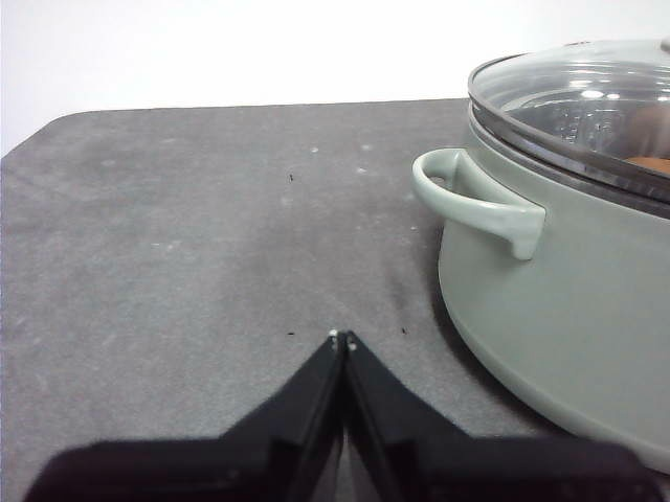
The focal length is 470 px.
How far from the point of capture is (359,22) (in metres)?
0.684

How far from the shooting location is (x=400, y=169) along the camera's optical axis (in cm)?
52.1

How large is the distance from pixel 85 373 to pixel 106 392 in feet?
0.071

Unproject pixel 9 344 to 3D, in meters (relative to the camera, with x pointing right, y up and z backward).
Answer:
(-0.204, -0.057, -0.292)

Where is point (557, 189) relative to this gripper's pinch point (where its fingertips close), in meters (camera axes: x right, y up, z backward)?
(0.083, 0.051, -0.052)

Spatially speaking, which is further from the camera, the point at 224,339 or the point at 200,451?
the point at 224,339

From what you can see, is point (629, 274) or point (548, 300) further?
point (548, 300)

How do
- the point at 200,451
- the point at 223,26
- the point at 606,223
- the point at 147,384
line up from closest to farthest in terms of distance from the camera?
the point at 200,451, the point at 606,223, the point at 147,384, the point at 223,26

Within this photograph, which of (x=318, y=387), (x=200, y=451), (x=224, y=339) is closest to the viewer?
(x=200, y=451)

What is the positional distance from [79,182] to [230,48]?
1.029 ft

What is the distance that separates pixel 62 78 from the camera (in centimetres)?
67.0

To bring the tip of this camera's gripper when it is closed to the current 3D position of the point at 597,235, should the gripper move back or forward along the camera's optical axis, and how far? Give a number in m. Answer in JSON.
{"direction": "forward", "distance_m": 0.045}

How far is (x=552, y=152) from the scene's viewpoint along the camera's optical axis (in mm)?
184

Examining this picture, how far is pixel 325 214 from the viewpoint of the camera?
433mm

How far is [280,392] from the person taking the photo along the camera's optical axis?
95mm

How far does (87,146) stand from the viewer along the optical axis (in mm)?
575

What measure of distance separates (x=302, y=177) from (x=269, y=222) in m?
0.099

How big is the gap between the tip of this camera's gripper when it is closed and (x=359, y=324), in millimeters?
178

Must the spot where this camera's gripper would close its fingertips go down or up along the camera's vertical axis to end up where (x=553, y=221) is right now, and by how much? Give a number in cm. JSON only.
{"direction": "up", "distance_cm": 3.9}

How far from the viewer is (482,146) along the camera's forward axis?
0.222 m

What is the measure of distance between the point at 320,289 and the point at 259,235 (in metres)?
0.092

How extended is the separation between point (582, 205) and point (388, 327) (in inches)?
6.17

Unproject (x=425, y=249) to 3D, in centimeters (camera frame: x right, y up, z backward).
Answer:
(6.7, 0.2, -38.5)

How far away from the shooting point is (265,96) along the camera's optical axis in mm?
723

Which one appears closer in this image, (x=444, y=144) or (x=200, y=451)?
(x=200, y=451)

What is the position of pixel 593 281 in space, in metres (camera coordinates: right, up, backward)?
(0.097, -0.012, -0.185)

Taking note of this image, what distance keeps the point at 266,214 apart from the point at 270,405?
35.2cm
